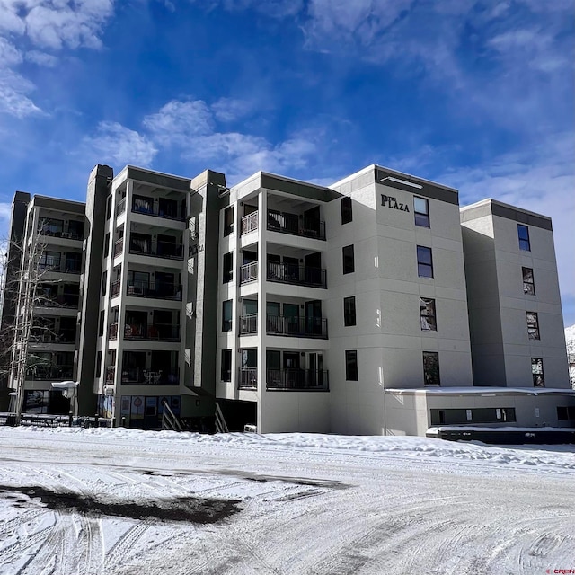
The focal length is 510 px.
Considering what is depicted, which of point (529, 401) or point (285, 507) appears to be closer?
point (285, 507)

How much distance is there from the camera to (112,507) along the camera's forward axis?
9.39 metres

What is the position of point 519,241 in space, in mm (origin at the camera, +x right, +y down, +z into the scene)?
(14372, -2863, 31297)

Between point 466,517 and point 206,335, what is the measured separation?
797 inches

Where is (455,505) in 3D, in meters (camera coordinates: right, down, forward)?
(3.32, 4.31, 10.02)

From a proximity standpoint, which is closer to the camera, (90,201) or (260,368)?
(260,368)

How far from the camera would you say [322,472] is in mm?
13148

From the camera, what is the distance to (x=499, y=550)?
24.7 ft

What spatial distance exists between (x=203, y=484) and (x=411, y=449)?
8359 millimetres

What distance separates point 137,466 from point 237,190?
17.7 meters

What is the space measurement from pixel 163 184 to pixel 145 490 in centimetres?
2440

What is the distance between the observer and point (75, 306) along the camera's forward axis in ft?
127

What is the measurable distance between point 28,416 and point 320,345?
15.5 metres

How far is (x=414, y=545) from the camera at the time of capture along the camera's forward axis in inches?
304

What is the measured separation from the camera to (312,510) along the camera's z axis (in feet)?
31.1

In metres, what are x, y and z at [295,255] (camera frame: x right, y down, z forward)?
(0.44, -1.84, 29.23)

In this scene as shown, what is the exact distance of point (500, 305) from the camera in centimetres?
2934

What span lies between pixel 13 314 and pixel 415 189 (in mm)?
31964

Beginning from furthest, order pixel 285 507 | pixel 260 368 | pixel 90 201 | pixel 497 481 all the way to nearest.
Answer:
pixel 90 201 > pixel 260 368 > pixel 497 481 > pixel 285 507

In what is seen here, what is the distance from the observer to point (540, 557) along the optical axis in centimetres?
727

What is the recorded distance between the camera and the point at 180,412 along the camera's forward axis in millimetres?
30484

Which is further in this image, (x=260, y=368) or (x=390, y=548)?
(x=260, y=368)

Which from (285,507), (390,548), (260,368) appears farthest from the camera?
(260,368)
